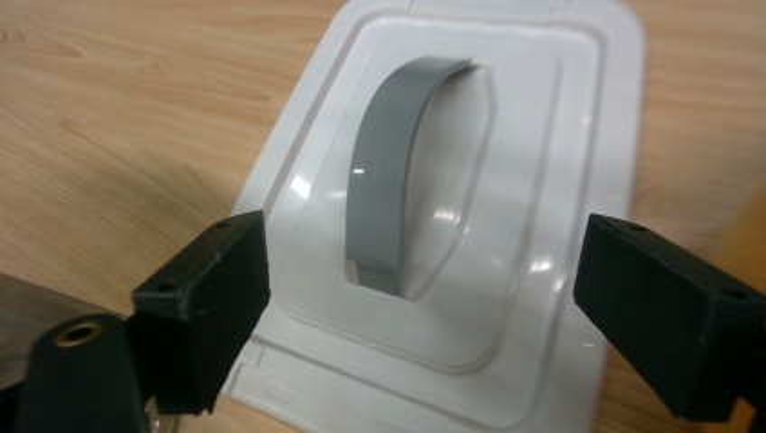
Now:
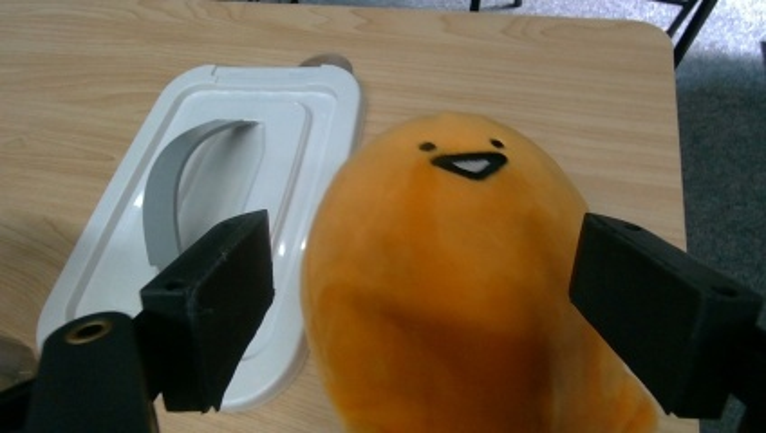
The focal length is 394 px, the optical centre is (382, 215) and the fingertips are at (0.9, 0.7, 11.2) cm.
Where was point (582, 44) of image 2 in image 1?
out of view
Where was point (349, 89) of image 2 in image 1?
[623, 28]
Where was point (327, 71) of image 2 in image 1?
[581, 2]
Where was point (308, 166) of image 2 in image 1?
[562, 140]
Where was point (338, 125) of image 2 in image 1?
[611, 82]
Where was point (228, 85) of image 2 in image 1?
[427, 12]
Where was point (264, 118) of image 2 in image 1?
[490, 60]
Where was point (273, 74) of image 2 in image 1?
[495, 1]
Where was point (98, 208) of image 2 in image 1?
[259, 162]
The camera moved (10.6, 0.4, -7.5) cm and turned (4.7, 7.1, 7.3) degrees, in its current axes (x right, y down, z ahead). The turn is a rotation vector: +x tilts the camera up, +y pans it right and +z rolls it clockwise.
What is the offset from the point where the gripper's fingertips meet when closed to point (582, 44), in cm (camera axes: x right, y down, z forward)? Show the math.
In image 1: out of view, so can't triangulate
Depth ~ 28.7 cm
Right of the camera ~ 14.7 cm
Down from the camera ~ -12.7 cm
Offset = (right, down, depth) - fingertips = (14.7, -12.7, 28.7) - (0.9, 0.7, 11.2) = (13.8, -13.4, 17.5) cm
Would closing now pinch that exact spot? no
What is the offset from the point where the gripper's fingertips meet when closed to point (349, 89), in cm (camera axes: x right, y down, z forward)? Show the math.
In image 1: (623, 28)
Lens distortion: small
With the camera's turn undone = (623, 28) rotated by (-4.7, -7.1, -7.3) degrees = (533, 53)
Parallax in x = 533 - 349 = 184 px
Pixels from centre = 533 - 382 = 151 px
Depth = (focal length * move right - pixels from centre * move ahead) / parallax = (394 * 10.6 - 151 * (-7.5)) / 184 = (4176.4 - (-1132.5)) / 184 = 5308.9 / 184 = 28.9 cm
Right of the camera = (x - centre x) * depth / focal length = (349 - 382) * 28.9 / 394 = -2.4 cm
Down from the camera = (y - centre y) * depth / focal length = (89 - 215) * 28.9 / 394 = -9.2 cm
Offset = (right, down, depth) - fingertips = (-2.4, -9.2, 28.9) - (0.9, 0.7, 11.2) = (-3.3, -9.9, 17.7) cm
Would closing now pinch that exact spot? no
